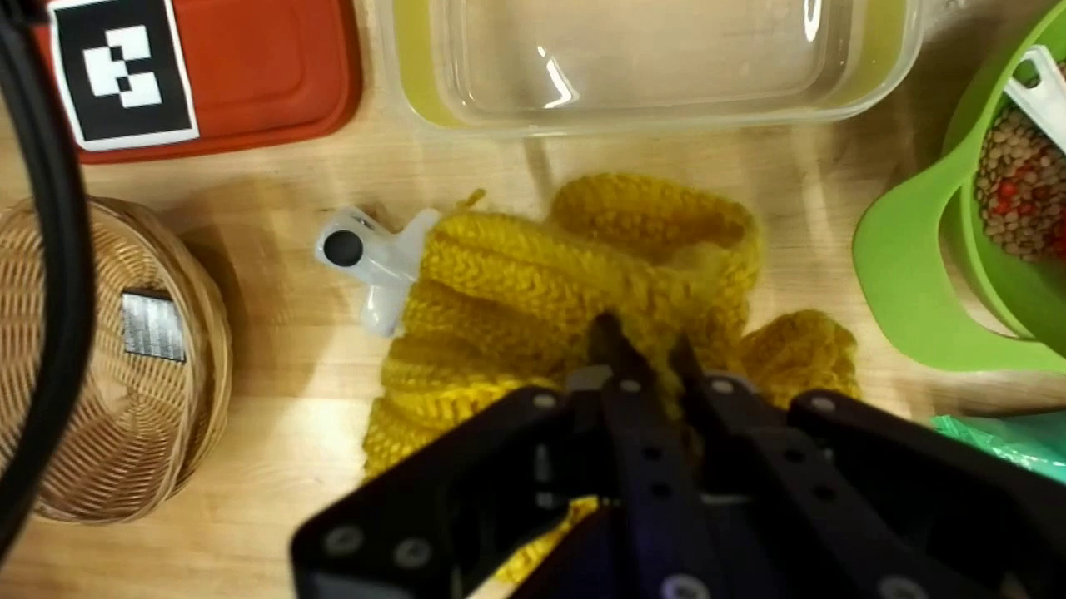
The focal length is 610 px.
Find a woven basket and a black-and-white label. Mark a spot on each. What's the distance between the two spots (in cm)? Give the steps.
Woven basket: at (201, 357), depth ≈ 35.9 cm
Black-and-white label: at (152, 325), depth ≈ 38.9 cm
Difference across the image ≈ 5.0 cm
Depth difference = 38.9 - 35.9 = 3.0 cm
Distance = √(difference across the image² + depth difference²) = √(5.0² + 3.0²) = 5.8 cm
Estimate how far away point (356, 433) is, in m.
0.432
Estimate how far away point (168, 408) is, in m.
0.430
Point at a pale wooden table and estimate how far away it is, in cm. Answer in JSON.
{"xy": [280, 453], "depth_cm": 45.1}
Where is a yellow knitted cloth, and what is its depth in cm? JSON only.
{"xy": [515, 287], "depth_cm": 17.9}
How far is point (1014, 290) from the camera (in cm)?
30.0
